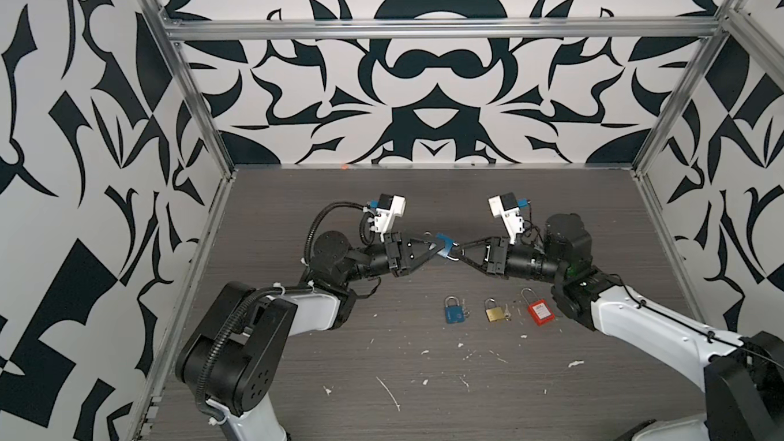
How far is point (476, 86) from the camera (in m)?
1.091
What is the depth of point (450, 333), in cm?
93.4
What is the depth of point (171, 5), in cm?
92.7
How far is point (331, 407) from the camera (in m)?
0.844
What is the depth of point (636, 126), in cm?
118.3
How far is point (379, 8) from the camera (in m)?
0.933
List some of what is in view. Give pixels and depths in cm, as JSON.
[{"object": "blue padlock", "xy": [455, 313], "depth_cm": 95.0}, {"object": "brass padlock", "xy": [494, 312], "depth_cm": 96.5}]
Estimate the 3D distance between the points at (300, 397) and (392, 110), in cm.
71.7
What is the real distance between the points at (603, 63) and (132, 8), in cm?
103.9
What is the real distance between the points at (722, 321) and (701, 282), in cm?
10.4
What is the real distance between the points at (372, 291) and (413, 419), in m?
0.262
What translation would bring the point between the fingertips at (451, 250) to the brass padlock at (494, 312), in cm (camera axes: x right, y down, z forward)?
11.0, 15.2, 18.8
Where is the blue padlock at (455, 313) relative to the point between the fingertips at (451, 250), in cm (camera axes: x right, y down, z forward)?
2.3, 15.1, 17.3
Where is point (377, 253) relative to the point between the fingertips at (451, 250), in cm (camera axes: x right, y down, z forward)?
-12.9, 0.3, -2.3
